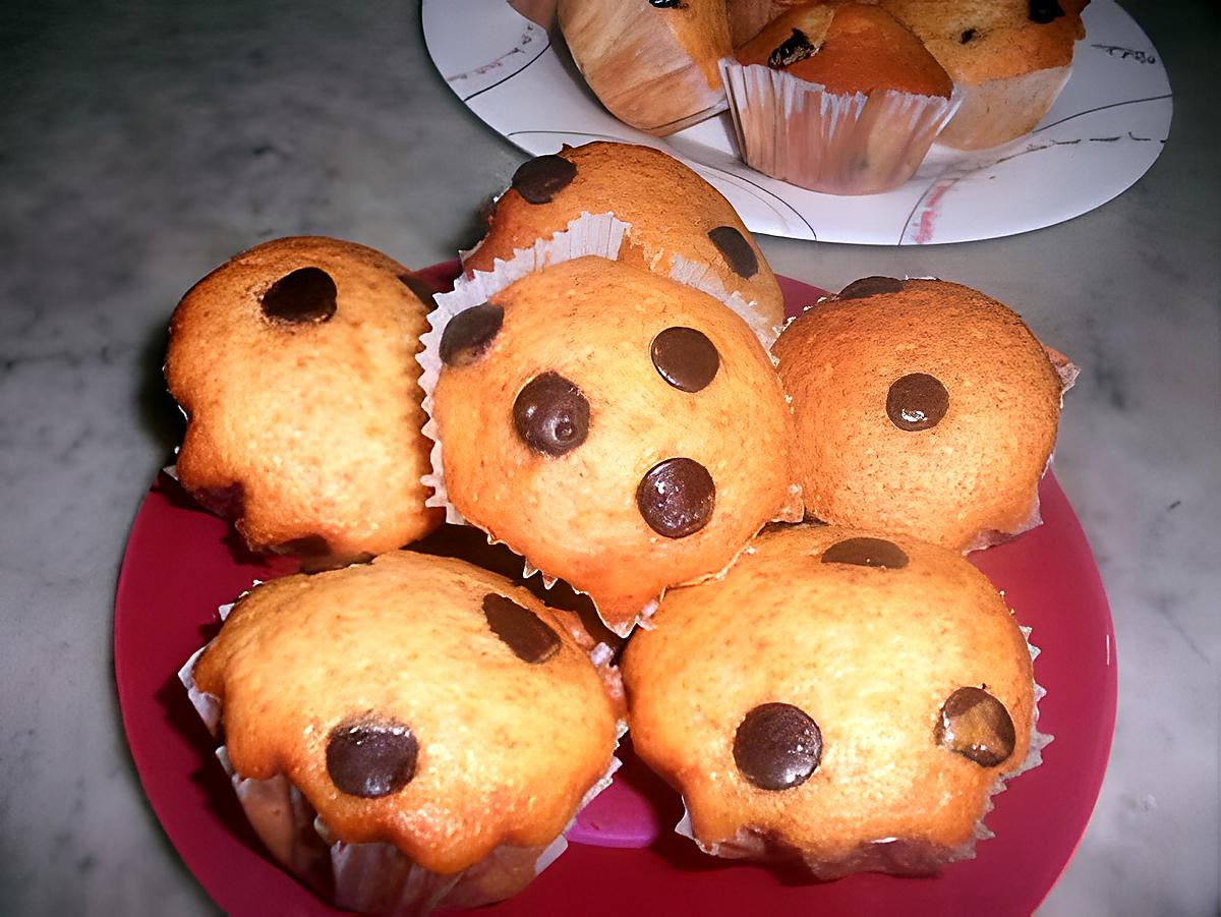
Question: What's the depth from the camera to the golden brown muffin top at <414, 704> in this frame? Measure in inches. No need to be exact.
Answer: 9 in

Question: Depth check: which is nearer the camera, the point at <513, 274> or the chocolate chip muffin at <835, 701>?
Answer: the chocolate chip muffin at <835, 701>

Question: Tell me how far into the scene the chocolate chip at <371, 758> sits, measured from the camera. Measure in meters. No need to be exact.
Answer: 0.23 m

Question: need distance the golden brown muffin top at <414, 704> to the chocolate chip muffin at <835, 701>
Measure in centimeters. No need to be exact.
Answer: 7 cm

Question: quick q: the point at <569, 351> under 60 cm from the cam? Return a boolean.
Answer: true

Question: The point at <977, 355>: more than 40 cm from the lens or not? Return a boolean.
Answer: false

